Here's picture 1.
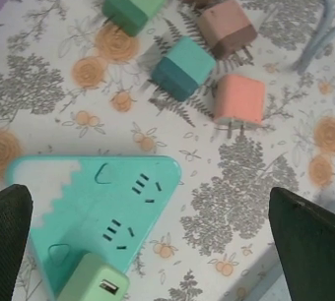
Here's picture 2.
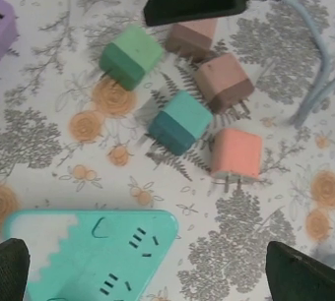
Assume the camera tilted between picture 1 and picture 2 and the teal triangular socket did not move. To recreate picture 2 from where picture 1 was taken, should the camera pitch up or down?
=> up
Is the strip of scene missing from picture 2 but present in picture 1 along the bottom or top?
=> bottom
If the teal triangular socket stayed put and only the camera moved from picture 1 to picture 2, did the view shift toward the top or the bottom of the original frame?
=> the top
